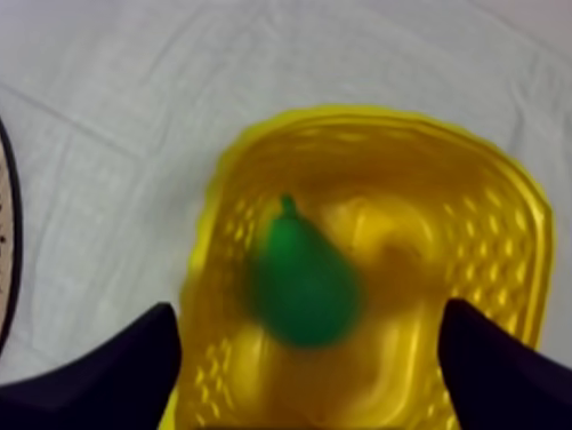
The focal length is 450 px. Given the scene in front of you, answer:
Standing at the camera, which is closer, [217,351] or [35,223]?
[217,351]

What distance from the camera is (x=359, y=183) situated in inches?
10.82

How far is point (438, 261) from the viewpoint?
11.19 inches

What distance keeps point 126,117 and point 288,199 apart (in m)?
0.132

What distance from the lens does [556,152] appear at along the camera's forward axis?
0.998 ft

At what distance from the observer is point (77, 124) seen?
29.5 cm

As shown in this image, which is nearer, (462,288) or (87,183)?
(462,288)

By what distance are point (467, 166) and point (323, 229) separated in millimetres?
103

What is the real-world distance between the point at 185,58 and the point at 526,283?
267 mm

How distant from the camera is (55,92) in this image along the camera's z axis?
11.67 inches

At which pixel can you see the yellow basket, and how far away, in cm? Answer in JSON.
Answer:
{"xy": [500, 240], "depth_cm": 23.1}

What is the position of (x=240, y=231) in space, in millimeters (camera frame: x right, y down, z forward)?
(-23, 8, 223)

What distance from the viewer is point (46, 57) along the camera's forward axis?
29.9cm

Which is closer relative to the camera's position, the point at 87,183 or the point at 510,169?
the point at 510,169

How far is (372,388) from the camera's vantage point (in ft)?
0.915

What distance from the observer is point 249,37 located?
30.4 centimetres

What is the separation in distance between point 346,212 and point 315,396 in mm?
124

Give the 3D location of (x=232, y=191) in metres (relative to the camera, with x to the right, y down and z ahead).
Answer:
(-0.024, -0.010, 0.196)

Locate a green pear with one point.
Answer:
[301,280]
